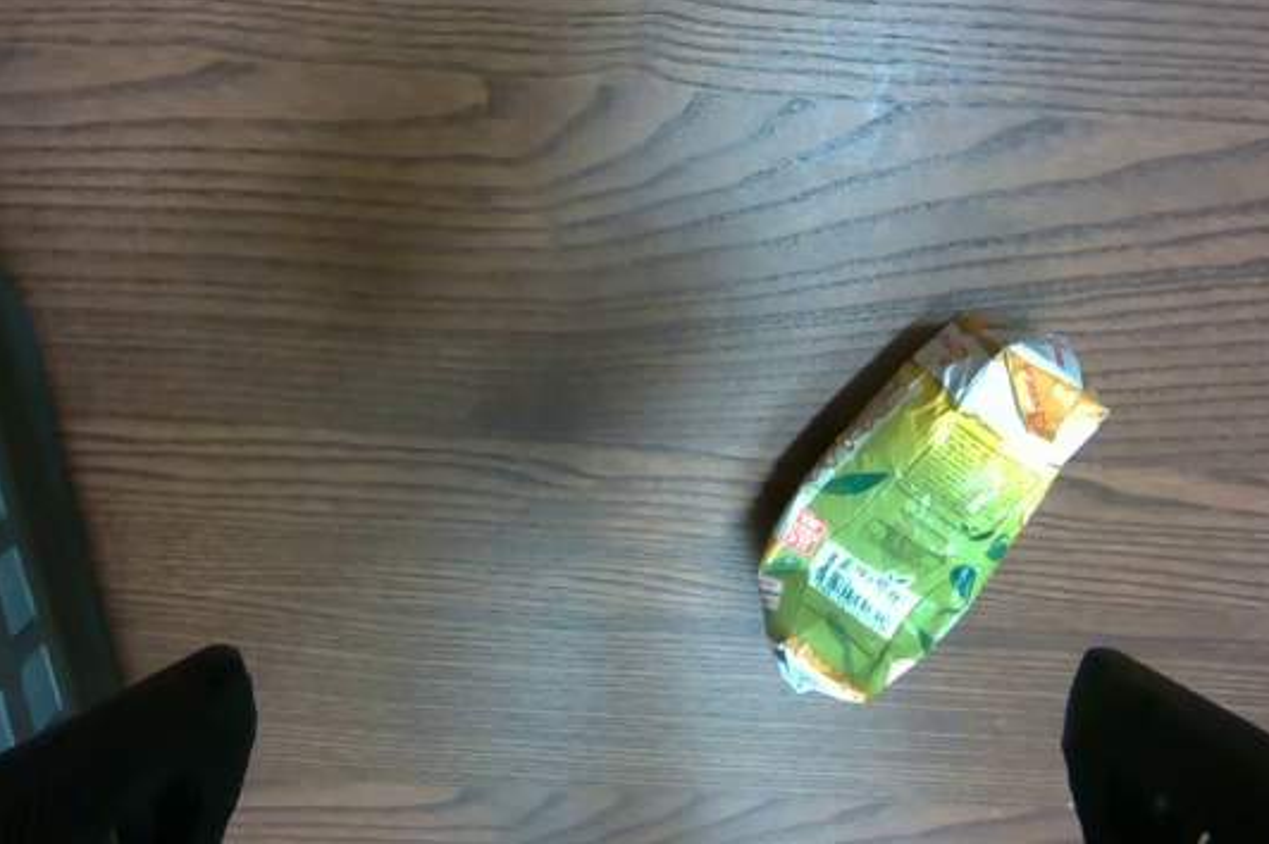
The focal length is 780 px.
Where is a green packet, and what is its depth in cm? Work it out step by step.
Pixel: (917, 499)
Edge pixels: (835, 443), (995, 563)
Size in pixels = sqrt((995 - 835)**2 + (563 - 443)**2) = 200 px
True size ~ 6.4 cm
Distance = focal length * true size / size in pixels = 780 * 6.4 / 200 = 25.0 cm
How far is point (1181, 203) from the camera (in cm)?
25.8
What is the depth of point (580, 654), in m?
0.316
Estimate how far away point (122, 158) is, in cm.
25.3
